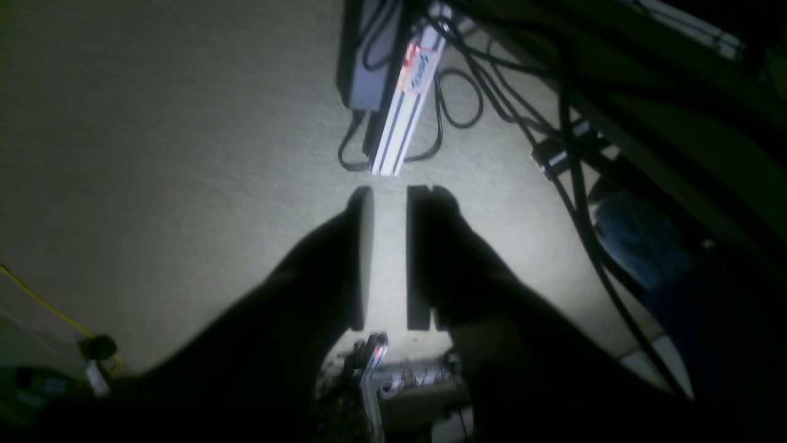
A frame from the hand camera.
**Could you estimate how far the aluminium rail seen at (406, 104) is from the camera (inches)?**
Estimated at 22.7 inches.

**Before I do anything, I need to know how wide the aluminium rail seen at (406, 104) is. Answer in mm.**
54 millimetres

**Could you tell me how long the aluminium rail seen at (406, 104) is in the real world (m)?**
I'd guess 0.275 metres.

